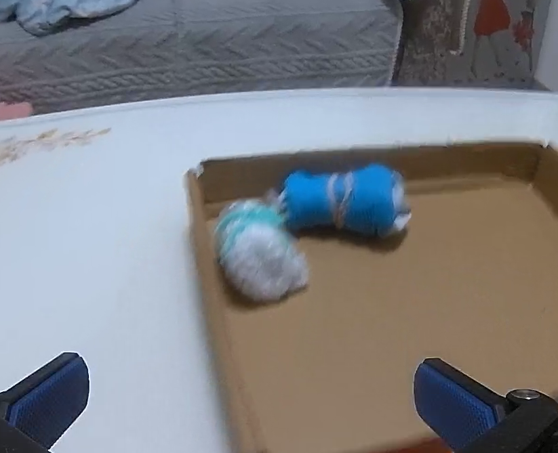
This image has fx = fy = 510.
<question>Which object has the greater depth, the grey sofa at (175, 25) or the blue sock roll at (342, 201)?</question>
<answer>grey sofa</answer>
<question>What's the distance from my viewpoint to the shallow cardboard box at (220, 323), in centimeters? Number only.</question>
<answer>24.7</answer>
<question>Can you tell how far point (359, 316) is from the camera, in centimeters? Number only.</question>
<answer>31.4</answer>
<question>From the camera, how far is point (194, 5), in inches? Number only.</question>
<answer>44.9</answer>
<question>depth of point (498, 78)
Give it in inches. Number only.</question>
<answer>64.8</answer>
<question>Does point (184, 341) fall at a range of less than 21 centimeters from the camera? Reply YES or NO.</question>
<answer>NO</answer>
